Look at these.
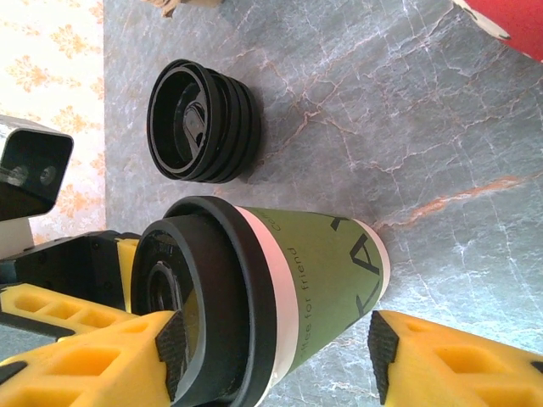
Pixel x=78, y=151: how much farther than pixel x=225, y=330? About 19.7 in.
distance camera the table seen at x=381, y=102 About 7.7 in.
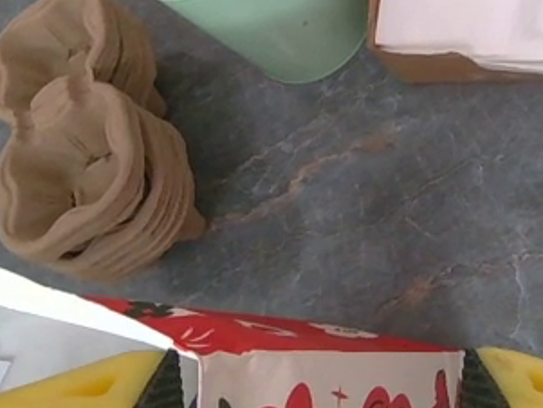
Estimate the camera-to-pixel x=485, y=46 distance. About 15.1 in.
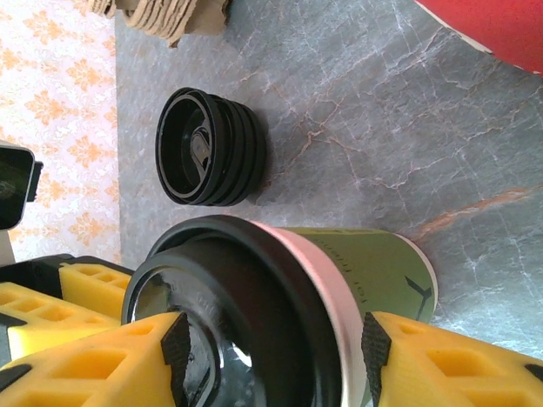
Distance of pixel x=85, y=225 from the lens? About 24.4 in.
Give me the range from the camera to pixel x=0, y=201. About 6.3 in.
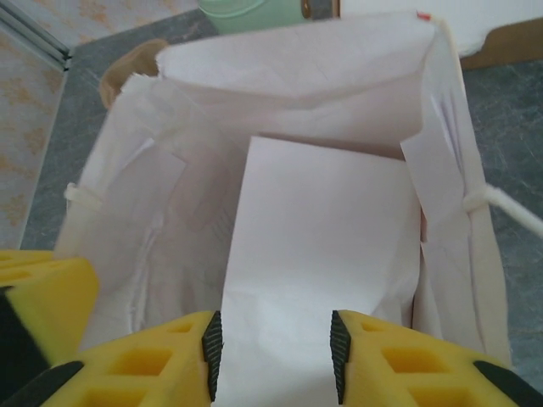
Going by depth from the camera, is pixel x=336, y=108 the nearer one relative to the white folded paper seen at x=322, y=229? Yes.
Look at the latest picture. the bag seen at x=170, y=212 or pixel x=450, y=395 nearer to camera Pixel x=450, y=395.
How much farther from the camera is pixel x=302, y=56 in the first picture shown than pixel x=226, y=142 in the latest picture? 1.7 in.
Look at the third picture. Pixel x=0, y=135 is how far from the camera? About 21.4 in.
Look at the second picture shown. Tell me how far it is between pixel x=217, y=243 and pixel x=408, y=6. About 8.4 in.
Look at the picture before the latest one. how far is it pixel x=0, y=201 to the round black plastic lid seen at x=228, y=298 About 5.4 in.
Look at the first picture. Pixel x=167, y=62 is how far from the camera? About 15.3 in.
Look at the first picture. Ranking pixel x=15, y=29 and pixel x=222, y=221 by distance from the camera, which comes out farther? Pixel x=15, y=29.
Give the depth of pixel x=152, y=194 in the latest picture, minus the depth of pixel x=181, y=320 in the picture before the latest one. 2.9 in.
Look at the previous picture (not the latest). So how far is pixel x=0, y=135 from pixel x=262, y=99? About 19.7 in.
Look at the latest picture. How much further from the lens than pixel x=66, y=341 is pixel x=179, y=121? About 2.2 in.
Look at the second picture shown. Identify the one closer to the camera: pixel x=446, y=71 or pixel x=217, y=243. Pixel x=446, y=71.
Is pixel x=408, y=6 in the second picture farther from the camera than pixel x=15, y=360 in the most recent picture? Yes.
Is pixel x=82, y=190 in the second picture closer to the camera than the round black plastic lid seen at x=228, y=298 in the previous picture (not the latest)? No.
